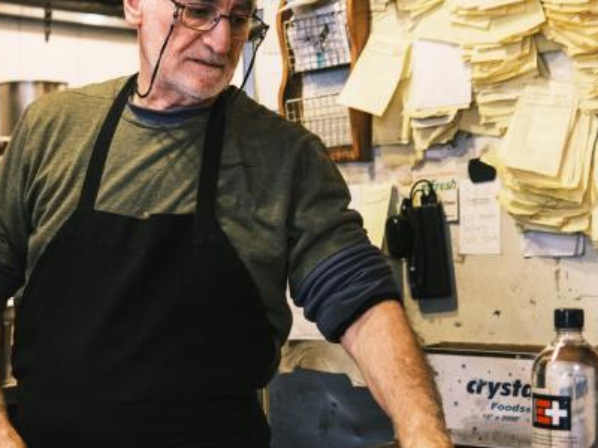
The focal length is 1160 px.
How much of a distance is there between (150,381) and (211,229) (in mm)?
314

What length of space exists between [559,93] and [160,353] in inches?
46.0

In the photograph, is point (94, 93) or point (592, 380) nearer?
point (592, 380)

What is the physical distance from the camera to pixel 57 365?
85.4 inches

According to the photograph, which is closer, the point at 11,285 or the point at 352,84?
the point at 11,285

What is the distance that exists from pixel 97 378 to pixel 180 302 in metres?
0.21

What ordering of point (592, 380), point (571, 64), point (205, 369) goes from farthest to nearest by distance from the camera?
point (571, 64) → point (205, 369) → point (592, 380)

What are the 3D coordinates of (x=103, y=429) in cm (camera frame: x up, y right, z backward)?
(-38, -36, -211)

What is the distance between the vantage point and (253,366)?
224 cm

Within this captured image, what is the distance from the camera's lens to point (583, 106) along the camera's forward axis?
2.68 meters

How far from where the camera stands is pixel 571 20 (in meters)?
2.64

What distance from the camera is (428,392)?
1954mm

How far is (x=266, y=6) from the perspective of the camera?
3.18 meters

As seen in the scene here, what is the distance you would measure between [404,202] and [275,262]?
797mm

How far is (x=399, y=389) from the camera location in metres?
1.97

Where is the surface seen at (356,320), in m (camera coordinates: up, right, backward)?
(-0.18, 0.10, -2.11)

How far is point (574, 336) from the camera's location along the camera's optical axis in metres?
1.43

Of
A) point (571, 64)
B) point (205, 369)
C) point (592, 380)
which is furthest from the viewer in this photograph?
point (571, 64)

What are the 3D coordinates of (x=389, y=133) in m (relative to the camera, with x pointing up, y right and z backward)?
(0.23, 0.23, -2.99)

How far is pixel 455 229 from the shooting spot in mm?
2903

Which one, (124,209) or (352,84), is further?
(352,84)

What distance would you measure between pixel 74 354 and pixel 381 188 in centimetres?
110

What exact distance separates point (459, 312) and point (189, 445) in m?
1.01
